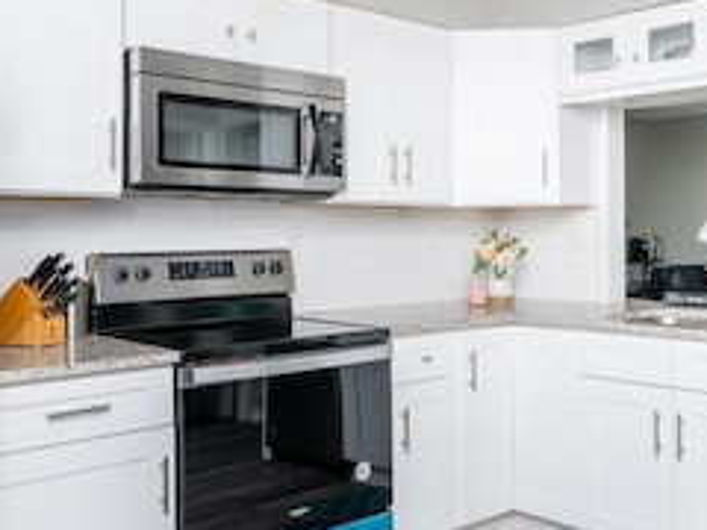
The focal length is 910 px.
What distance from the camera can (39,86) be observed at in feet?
9.01

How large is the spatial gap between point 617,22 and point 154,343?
224cm

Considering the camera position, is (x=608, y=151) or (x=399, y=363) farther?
(x=608, y=151)

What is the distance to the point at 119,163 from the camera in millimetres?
2902

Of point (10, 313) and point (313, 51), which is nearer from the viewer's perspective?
point (10, 313)

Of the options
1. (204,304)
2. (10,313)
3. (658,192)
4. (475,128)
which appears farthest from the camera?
(658,192)

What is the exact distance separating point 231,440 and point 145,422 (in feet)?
0.87

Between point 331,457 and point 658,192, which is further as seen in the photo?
point 658,192

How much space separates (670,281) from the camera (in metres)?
6.92

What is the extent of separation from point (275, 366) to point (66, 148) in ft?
2.99

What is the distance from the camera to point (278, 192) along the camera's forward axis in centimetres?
322

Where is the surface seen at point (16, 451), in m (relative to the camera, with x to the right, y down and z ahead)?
(-0.83, 0.46, 2.34)

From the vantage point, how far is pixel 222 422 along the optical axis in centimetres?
269

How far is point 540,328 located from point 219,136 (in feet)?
4.72

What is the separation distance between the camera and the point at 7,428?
2329 millimetres

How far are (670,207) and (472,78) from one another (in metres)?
4.86

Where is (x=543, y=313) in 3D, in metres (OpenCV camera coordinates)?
(0.80, 0.20, 3.73)

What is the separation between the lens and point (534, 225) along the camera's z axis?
14.0 ft

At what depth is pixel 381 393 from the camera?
310 centimetres

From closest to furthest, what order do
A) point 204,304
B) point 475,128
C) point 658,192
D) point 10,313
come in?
point 10,313 → point 204,304 → point 475,128 → point 658,192

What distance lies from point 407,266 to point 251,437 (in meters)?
1.57

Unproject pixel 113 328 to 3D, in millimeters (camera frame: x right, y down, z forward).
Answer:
(-777, 202, 3062)

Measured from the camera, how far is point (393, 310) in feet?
12.9
